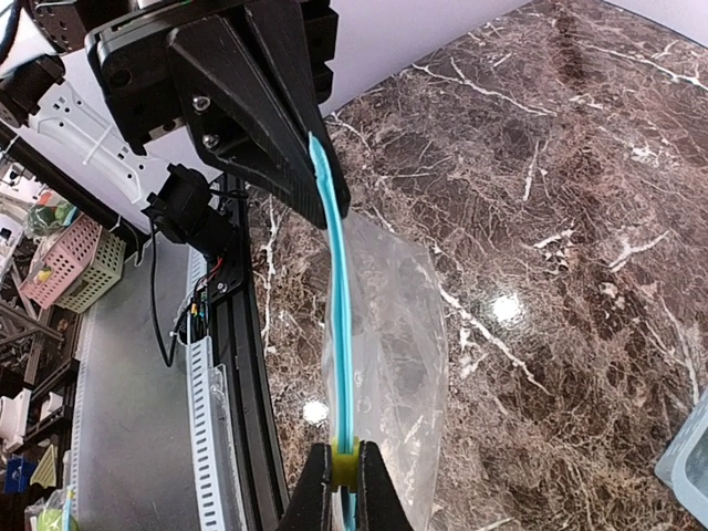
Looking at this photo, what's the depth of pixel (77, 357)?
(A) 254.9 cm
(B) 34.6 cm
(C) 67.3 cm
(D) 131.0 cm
C
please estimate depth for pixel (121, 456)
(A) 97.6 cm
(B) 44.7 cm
B
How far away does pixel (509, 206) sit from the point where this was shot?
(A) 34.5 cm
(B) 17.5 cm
A
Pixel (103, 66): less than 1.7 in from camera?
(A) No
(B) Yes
A
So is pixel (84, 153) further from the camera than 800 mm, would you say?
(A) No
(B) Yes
A
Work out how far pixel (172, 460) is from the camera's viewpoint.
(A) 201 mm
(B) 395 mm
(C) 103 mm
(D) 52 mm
B
